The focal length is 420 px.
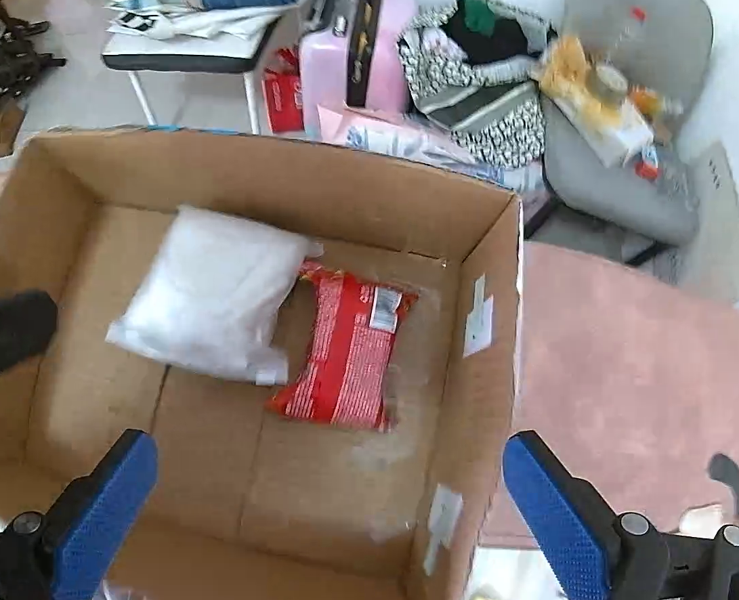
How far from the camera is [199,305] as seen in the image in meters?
0.239

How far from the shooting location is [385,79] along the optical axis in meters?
0.734

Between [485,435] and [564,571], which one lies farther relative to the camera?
[485,435]

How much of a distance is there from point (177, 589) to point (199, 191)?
0.260 m

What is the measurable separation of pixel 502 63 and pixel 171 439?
895mm

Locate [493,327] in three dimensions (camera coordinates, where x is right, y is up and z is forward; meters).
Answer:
(0.069, -0.015, 0.226)

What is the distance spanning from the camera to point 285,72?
38.51 inches

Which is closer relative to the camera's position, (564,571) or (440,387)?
(564,571)

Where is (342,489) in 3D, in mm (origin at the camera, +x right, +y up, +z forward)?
(-17, -128, 263)

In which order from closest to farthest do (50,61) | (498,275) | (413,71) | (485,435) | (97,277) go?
(485,435)
(498,275)
(97,277)
(413,71)
(50,61)

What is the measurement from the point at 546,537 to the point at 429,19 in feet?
3.126

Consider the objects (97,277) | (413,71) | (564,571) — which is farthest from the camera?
(413,71)

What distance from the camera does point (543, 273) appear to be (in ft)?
1.083

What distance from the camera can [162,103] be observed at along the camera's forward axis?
1.201 metres

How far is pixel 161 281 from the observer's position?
0.240 m

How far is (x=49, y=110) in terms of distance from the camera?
3.878 ft

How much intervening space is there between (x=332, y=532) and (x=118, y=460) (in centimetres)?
21.4

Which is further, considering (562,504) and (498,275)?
(498,275)

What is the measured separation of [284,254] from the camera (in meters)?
0.262

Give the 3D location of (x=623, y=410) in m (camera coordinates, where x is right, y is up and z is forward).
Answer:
(0.221, -0.092, 0.303)

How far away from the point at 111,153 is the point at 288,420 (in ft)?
0.752

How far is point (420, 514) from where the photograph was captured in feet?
0.837

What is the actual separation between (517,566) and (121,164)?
1.402 feet
